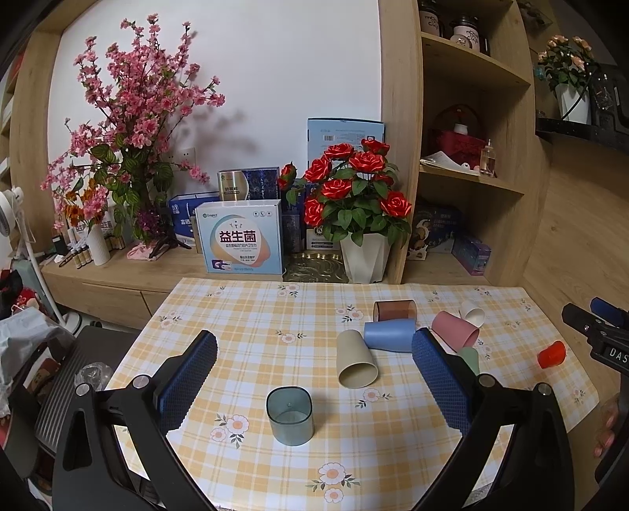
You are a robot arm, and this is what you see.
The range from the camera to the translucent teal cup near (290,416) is 0.346 meters.
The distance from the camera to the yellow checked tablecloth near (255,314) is 0.586 meters.
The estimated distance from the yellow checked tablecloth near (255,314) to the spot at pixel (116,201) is 0.876 meters.
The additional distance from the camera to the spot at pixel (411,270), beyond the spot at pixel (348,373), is 0.413 meters.
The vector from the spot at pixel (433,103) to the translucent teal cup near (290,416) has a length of 1.063 meters.
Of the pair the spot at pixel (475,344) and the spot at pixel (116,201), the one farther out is the spot at pixel (116,201).
